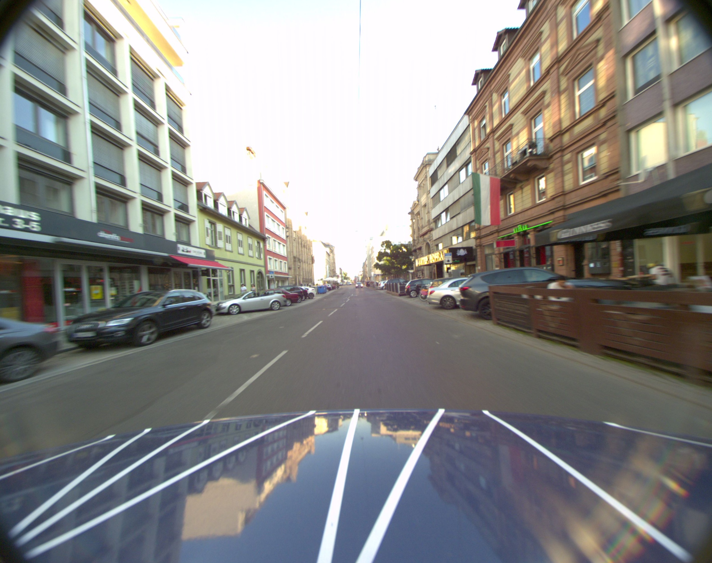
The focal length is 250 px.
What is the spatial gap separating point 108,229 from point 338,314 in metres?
10.9

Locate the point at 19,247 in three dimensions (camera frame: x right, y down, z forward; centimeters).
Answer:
(-1187, -130, 879)

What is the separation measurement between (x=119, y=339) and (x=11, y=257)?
617 cm

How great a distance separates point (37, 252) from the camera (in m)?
9.34

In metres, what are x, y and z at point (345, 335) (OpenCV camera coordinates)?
(-0.36, 1.62, 7.95)

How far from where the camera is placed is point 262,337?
27.7 feet

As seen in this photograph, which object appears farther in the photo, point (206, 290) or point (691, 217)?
point (206, 290)

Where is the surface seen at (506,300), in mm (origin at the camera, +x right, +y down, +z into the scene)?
(4354, 472, 7319)

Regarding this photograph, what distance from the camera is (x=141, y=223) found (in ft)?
46.0

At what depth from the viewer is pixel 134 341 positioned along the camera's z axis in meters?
7.11

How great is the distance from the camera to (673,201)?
3.43m

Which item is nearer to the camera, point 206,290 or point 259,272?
point 206,290

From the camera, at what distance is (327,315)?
12.8 metres

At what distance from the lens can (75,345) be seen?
6578 millimetres

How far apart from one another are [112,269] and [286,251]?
3031 cm

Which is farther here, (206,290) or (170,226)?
(206,290)

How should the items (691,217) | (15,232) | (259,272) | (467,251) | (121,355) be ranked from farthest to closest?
(259,272)
(467,251)
(15,232)
(121,355)
(691,217)

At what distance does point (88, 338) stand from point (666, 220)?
11654 mm

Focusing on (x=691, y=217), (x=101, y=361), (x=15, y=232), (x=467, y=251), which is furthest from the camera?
(x=467, y=251)

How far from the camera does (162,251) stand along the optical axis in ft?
45.9

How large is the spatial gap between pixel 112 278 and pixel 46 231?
596cm

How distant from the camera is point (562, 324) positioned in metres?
4.93

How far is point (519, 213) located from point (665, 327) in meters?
16.0
